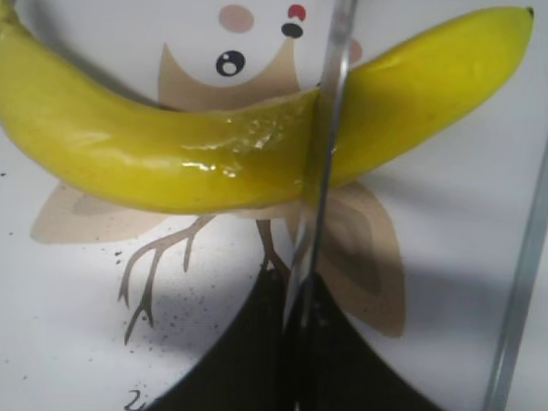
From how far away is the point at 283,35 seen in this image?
0.152 meters

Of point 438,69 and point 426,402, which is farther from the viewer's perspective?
point 438,69

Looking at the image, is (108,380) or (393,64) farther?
(108,380)

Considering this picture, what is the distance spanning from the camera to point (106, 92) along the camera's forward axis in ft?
0.411

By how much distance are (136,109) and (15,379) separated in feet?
0.327

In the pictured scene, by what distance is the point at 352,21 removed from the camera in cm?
15.3

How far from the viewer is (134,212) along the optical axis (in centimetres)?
15.1

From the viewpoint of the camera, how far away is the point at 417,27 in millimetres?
155

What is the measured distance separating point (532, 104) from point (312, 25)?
0.084 m

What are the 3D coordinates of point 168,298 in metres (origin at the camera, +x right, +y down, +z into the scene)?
(-0.035, 0.031, 0.153)

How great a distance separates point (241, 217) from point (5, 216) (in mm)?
76

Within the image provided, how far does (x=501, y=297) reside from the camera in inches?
6.35

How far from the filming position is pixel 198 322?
0.155 metres

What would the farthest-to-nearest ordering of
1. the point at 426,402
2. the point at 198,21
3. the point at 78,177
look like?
the point at 198,21 → the point at 78,177 → the point at 426,402

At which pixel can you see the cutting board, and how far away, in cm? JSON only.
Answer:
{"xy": [69, 340], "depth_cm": 15.2}

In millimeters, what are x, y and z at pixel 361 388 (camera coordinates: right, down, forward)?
(13, 28, 70)

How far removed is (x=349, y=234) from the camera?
0.156m

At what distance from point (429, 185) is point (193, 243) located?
8.4 cm
